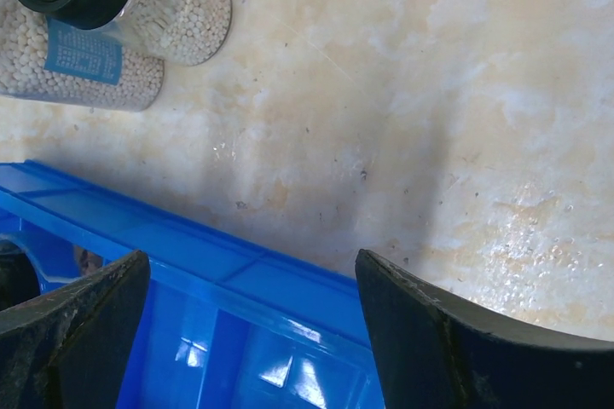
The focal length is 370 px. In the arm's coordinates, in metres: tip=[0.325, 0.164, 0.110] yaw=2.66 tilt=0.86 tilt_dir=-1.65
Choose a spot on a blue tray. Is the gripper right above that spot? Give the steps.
Blue tray: pixel (252, 341)
Where the gripper would land: (316, 227)
Error right in the picture ≈ -0.045 m
Error up in the picture ≈ -0.085 m
Picture right, in the arm's axes = (cos(yaw), sin(yaw)) = (cos(2.66), sin(2.66)) = (-0.886, 0.463)
Picture up, in the arm's axes = (-sin(yaw), cos(yaw)) = (-0.463, -0.886)
Move = error right × picture right + error up × picture up = -0.045 × (-0.886, 0.463) + (-0.085) × (-0.463, -0.886) = (0.079, 0.054) m
Target = tip + move = (0.325, 0.164) + (0.079, 0.054) = (0.404, 0.218) m
Distance to move = √(0.079² + 0.054²) = 0.096 m
Lined up (within 0.02 m)? 0.096 ≥ 0.02, so no
